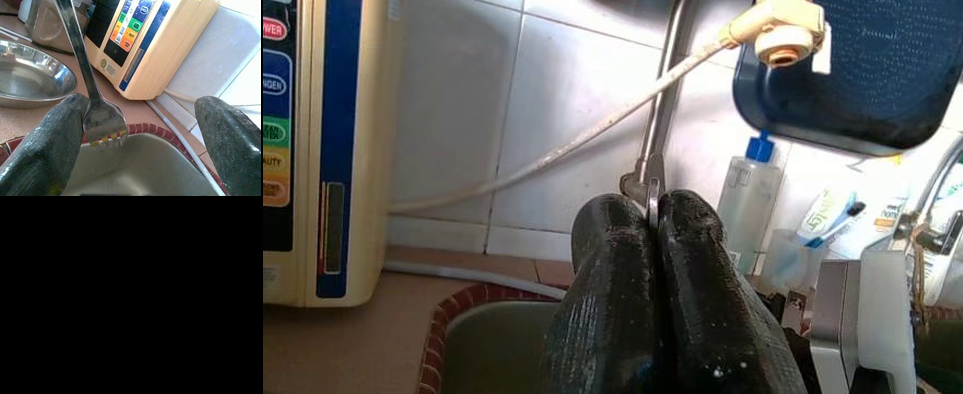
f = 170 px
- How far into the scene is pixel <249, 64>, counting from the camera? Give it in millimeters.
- 330 mm.
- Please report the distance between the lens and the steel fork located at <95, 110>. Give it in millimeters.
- 95 mm.
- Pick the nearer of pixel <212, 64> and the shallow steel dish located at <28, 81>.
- The shallow steel dish located at <28, 81>.
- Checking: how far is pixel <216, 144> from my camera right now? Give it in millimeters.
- 76 mm.
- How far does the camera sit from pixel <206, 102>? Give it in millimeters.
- 88 mm.
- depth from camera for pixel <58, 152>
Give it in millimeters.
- 64 mm.
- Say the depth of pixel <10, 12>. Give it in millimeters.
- 475 mm.
